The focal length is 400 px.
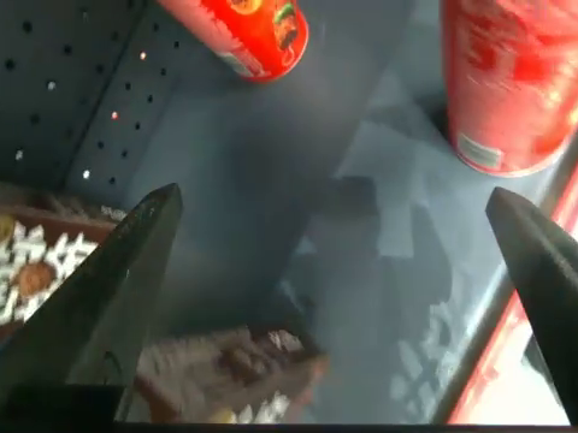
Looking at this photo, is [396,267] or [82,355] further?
[396,267]

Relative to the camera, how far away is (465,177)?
0.236 metres

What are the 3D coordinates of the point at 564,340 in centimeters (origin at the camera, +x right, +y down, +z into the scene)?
(6.2, 2.8, 8.5)

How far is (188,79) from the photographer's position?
330 mm

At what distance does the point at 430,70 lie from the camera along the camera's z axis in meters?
0.254

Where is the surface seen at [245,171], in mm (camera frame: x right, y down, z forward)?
(-32, -34, 296)

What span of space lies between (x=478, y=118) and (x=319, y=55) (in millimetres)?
147

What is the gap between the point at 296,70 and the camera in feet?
0.953

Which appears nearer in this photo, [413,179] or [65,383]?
[65,383]

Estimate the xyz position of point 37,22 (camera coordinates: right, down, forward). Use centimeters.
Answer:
(-14.9, -11.6, 23.9)

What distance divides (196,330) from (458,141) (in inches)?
8.64

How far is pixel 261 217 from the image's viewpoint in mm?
285

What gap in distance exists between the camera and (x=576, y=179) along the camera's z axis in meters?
0.213

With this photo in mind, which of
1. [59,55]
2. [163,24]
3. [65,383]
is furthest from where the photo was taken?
[163,24]

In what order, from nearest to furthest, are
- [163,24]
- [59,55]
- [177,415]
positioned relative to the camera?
[177,415]
[59,55]
[163,24]

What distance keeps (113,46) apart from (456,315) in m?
0.288

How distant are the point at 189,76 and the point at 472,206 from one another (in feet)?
0.794

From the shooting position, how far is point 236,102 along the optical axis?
0.308m

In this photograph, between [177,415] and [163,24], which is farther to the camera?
[163,24]

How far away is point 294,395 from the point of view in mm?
221

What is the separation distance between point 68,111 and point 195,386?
0.219 metres

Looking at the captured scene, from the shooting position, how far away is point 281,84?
0.965 feet

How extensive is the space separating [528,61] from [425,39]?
5.95 inches
